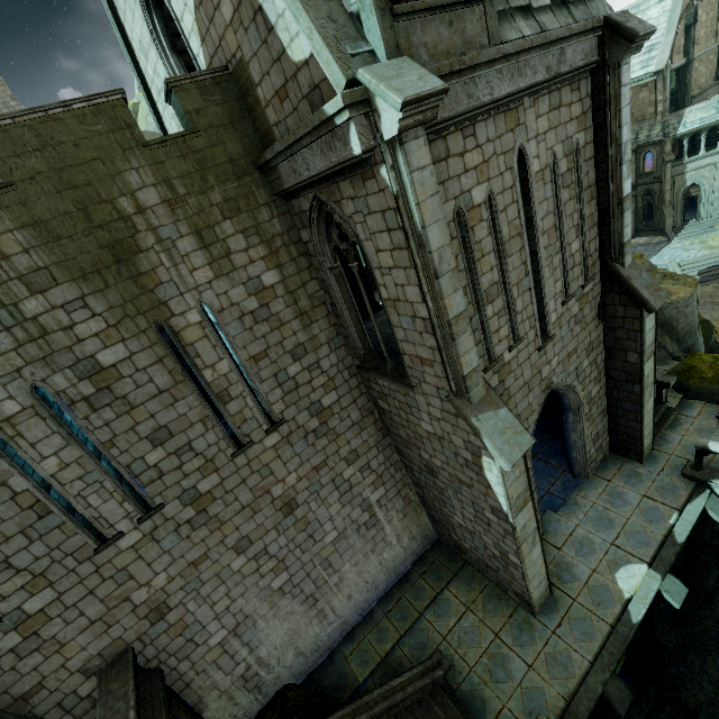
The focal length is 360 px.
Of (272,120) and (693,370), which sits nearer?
(272,120)

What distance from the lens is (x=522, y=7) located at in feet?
21.9

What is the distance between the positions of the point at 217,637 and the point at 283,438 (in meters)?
5.19

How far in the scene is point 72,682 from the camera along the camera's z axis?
757 cm

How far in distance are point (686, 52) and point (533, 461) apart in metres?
43.8

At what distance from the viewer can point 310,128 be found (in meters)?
5.59

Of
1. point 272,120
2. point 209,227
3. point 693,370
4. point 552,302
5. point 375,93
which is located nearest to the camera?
point 375,93

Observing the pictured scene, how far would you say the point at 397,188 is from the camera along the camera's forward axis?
5.47 m

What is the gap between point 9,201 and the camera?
582cm

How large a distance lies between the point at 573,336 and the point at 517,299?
3.08m

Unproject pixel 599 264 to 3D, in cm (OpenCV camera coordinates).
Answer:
(678, -268, 1016)

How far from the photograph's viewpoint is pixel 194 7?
273 inches

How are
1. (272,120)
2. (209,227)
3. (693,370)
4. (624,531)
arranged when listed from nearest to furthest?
(272,120) → (209,227) → (624,531) → (693,370)

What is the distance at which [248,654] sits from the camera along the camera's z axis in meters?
9.55

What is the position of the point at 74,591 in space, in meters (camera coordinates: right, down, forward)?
(-5.89, 4.80, 7.44)

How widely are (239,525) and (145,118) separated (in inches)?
1646

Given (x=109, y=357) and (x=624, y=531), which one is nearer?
(x=109, y=357)

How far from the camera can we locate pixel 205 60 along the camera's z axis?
770 cm

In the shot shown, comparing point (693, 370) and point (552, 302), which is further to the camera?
point (693, 370)

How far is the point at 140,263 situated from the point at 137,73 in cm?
820

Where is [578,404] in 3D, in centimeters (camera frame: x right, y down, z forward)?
(689, 143, 1134)

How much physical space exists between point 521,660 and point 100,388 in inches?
470

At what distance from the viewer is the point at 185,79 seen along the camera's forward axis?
679 cm
